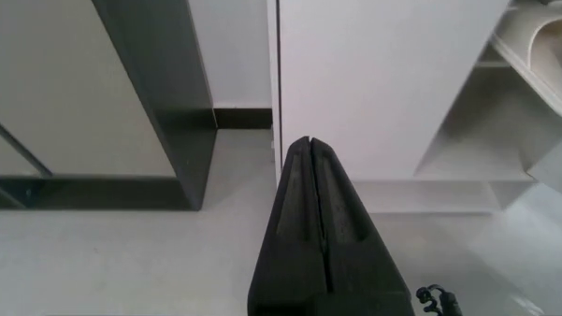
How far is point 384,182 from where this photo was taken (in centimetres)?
76.0

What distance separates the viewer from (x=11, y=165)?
0.599 meters

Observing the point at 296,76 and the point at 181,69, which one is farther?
the point at 181,69

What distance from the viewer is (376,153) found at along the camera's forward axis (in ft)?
1.867

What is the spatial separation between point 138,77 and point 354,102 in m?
0.322

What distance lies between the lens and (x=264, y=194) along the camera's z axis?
782 millimetres

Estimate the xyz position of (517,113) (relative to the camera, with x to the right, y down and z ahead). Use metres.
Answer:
(0.525, -0.099, 0.664)

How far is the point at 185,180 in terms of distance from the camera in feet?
2.109

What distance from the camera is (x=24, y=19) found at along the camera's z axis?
0.373 metres

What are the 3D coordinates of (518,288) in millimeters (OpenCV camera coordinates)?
(518, 284, 646)

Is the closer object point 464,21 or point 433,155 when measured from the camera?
point 464,21

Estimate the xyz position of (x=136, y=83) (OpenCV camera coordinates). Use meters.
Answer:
(-0.211, -0.108, 0.446)

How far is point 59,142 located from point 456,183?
0.868m

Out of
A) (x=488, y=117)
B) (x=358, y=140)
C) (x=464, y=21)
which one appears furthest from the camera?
(x=488, y=117)

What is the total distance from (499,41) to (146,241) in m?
0.771

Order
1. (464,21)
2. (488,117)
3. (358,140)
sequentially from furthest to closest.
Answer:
(488,117)
(358,140)
(464,21)

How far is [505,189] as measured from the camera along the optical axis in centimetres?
71.2

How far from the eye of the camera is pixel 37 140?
1.783ft

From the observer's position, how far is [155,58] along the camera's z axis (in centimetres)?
49.6

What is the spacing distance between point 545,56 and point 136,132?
2.017 ft

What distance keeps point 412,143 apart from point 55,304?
790mm

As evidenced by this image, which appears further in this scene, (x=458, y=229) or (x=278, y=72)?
(x=458, y=229)

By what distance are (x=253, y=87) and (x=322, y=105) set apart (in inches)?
14.96
